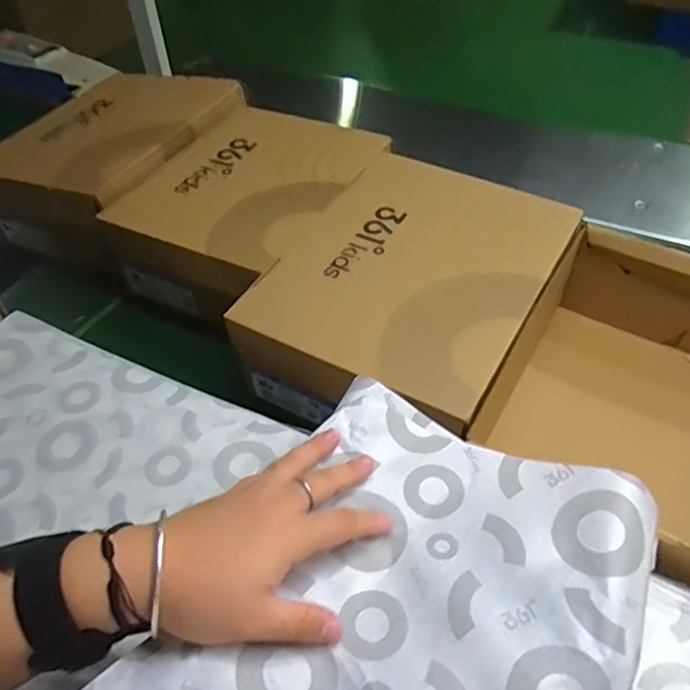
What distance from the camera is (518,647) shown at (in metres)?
0.290

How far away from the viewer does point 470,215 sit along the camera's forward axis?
626mm

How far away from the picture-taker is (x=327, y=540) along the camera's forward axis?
0.315m

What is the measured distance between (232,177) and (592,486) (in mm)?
542

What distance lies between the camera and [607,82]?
201.7 centimetres

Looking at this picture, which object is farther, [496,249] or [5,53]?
[5,53]

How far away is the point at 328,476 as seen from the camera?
0.347m

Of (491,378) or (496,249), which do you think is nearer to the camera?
(491,378)

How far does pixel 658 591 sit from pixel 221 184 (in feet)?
1.924

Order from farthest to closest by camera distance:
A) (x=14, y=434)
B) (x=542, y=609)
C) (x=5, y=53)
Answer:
1. (x=5, y=53)
2. (x=14, y=434)
3. (x=542, y=609)

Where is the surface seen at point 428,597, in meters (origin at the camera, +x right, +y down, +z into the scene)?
(0.044, 0.133, 0.319)

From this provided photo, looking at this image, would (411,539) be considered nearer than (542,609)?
No

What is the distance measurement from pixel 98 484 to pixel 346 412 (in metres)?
0.204

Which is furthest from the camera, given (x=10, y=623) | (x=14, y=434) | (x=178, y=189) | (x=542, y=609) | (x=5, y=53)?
(x=5, y=53)

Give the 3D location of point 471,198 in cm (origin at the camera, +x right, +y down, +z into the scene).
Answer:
(13.4, -15.5, 64.0)

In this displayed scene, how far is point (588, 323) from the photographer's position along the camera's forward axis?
678mm

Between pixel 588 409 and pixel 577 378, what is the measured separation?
0.036 metres

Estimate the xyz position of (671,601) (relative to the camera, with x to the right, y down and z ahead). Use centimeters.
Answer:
(21.5, 16.9, 39.8)

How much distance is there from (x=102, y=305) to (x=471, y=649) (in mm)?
593

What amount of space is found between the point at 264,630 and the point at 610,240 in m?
0.517

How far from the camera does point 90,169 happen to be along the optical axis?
70.3cm

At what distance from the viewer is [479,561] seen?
32.8cm

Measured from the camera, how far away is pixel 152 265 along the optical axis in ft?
2.244
